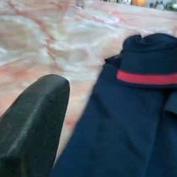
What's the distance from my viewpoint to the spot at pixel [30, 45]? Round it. Approximately 19 in
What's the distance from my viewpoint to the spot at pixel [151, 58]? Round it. Approximately 12 in
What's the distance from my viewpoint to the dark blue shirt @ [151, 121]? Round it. Approximately 10 in
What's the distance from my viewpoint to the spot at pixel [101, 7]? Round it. Approximately 32 in
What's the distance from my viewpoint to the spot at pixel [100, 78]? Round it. Approximately 14 in
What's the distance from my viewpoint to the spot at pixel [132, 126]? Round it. Approximately 10 in
